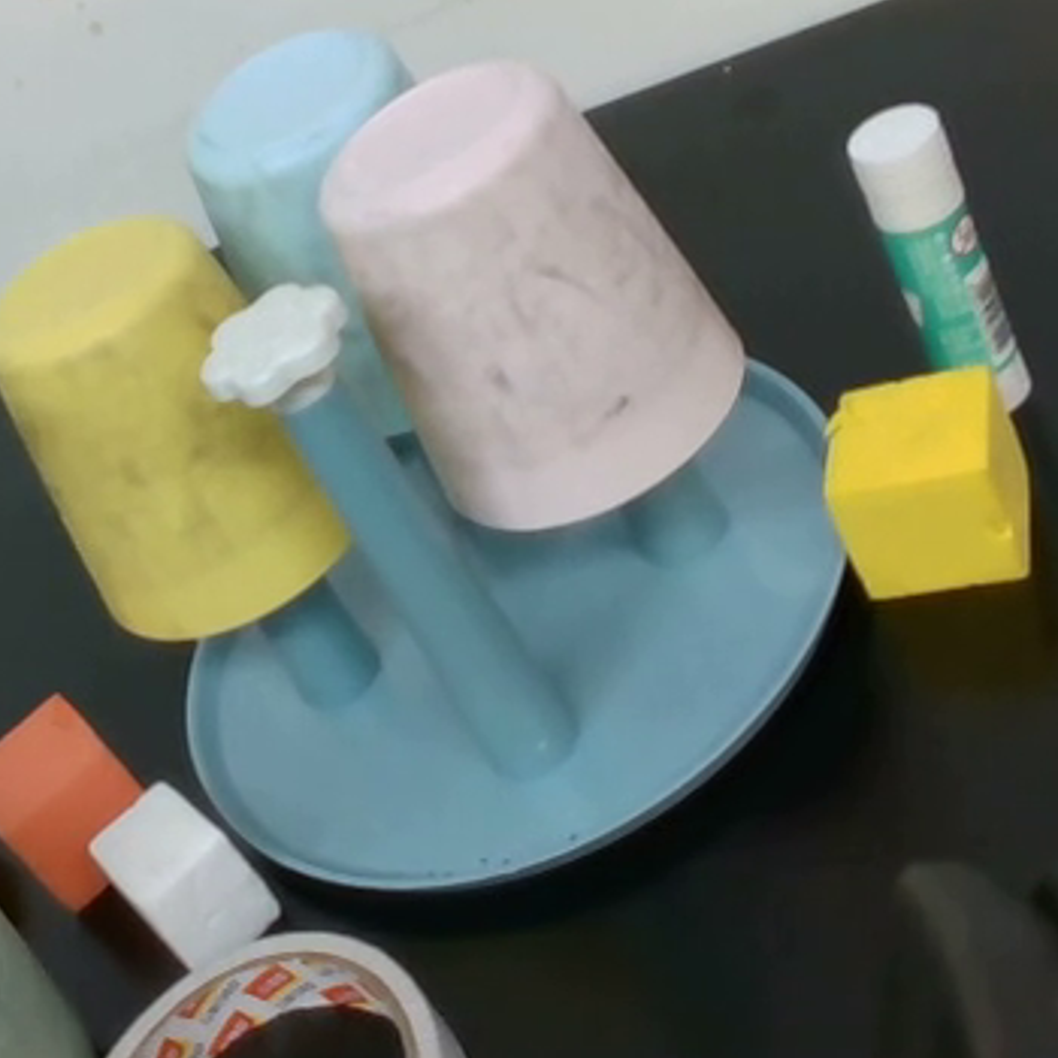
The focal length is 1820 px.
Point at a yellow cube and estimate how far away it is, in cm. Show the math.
Location: (926, 451)
Opposite edges: (911, 379), (942, 588)
Size in pixels = √((942 − 911)² + (588 − 379)²) = 211 px
Physical size ≈ 4.5 cm
Depth = focal length × physical size / size in pixels = 1820 × 4.5 / 211 = 38.8 cm
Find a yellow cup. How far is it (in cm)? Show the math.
Location: (201, 521)
Opposite edges: (70, 239), (253, 621)
Size in pixels = √((253 − 70)² + (621 − 239)²) = 424 px
Physical size ≈ 9.3 cm
Depth = focal length × physical size / size in pixels = 1820 × 9.3 / 424 = 39.9 cm
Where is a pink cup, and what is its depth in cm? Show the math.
Location: (569, 364)
Opposite edges: (385, 112), (644, 491)
Size in pixels = √((644 − 385)² + (491 − 112)²) = 459 px
Physical size ≈ 9.3 cm
Depth = focal length × physical size / size in pixels = 1820 × 9.3 / 459 = 36.9 cm
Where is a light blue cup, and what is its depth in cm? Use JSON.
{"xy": [279, 119], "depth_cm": 40.0}
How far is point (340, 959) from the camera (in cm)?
36.8
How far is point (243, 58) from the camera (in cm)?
59.5
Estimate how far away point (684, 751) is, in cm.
38.2
